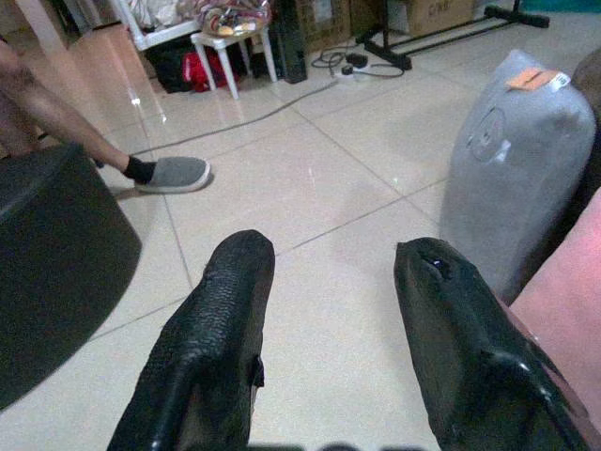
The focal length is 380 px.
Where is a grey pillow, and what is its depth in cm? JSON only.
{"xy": [522, 164], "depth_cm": 49.3}
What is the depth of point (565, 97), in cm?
45.9
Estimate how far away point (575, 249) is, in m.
0.430
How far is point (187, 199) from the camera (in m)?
1.165
